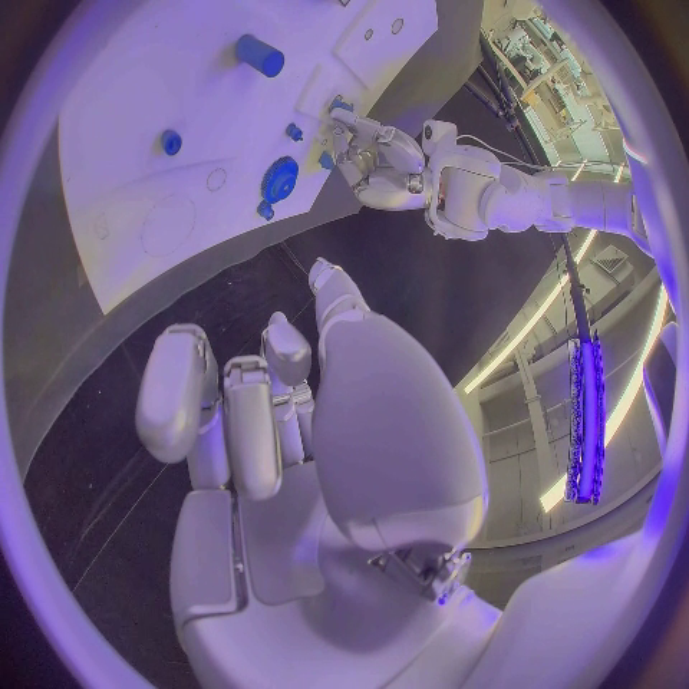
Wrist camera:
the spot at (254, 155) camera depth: 17.0 centimetres.
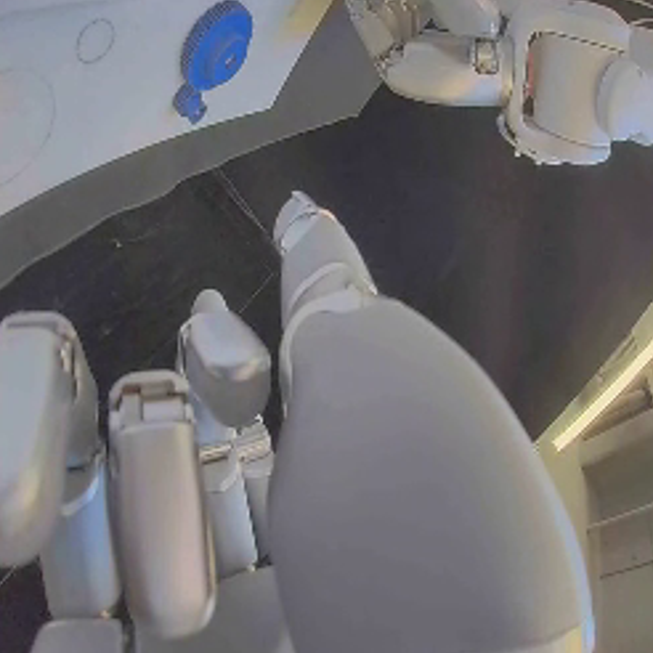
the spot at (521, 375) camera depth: 109.9 centimetres.
